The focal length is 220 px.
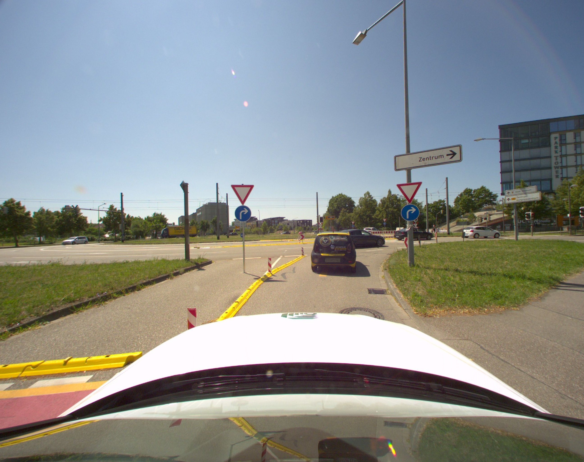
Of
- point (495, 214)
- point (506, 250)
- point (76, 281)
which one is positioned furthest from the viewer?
point (495, 214)

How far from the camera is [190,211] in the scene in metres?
10.7

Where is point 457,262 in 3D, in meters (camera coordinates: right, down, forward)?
(6.13, 1.24, 8.28)

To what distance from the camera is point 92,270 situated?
331 inches

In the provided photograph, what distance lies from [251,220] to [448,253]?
32.9 feet

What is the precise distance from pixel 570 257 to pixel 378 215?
5493cm

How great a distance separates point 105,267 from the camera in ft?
28.4

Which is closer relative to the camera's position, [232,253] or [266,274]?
[266,274]

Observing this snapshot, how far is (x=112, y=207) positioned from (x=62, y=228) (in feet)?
41.7

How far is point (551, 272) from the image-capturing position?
6854mm

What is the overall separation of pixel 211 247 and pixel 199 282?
13.8m

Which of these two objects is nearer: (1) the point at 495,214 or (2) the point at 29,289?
(2) the point at 29,289

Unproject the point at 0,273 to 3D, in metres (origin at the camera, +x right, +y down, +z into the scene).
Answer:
(-10.96, 1.61, 8.10)

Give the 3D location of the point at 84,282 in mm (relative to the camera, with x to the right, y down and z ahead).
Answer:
(-5904, 1440, 6106)

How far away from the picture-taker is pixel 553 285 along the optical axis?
219 inches

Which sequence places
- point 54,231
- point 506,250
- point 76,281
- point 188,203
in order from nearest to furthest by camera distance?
1. point 76,281
2. point 188,203
3. point 506,250
4. point 54,231

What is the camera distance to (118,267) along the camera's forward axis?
850 cm

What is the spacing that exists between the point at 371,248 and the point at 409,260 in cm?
750

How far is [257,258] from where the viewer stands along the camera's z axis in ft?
39.9

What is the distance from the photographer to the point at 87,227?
186 ft

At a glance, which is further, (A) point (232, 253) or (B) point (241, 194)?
(A) point (232, 253)

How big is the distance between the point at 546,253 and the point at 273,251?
47.8 feet

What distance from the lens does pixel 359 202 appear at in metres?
69.4
